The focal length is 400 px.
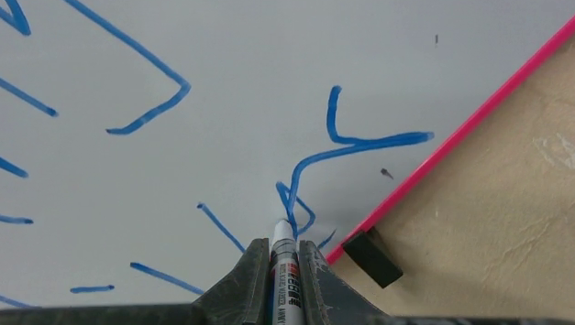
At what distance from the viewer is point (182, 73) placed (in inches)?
6.30

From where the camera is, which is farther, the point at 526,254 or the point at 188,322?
the point at 526,254

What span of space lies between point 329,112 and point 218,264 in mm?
95

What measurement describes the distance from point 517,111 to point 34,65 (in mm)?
208

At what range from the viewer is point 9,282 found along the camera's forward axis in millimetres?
193

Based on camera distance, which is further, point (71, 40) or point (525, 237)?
point (525, 237)

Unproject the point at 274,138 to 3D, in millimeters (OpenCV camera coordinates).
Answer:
(-6, -10, 177)

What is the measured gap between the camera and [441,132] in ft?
0.574

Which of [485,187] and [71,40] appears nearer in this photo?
[71,40]

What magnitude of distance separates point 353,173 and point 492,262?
76mm

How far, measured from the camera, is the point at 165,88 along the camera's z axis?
16.1 cm

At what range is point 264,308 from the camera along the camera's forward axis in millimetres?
84

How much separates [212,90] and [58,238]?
0.103 m

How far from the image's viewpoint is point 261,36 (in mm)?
160

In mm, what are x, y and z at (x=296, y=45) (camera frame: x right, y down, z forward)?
(4, -47, 163)

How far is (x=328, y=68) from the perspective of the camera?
0.554 ft

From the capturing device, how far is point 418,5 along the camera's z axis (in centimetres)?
16.5
